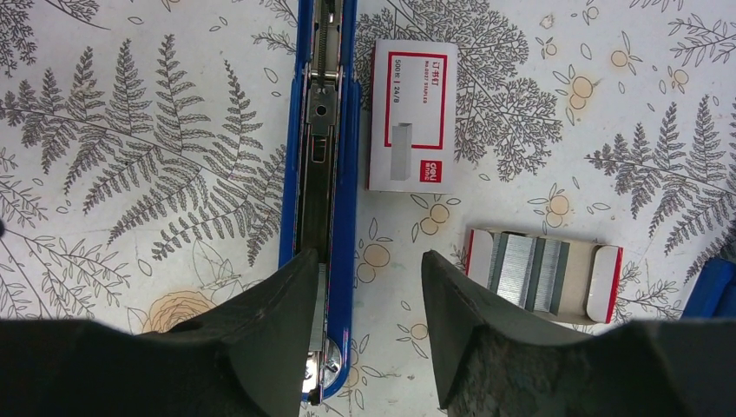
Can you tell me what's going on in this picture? Black gripper fingers hover over an open blue stapler, a closed box of staples and an open box holding silver staple strips, all on a surface printed with ferns and other plants.
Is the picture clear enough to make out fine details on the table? Yes, the tabletop is fairly sharp and evenly lit, so even the fine lines of the printed pattern are visible.
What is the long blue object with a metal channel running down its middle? It is a long stapler, opened up so its inner metal channel shows.
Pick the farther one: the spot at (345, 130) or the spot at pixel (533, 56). spot at pixel (533, 56)
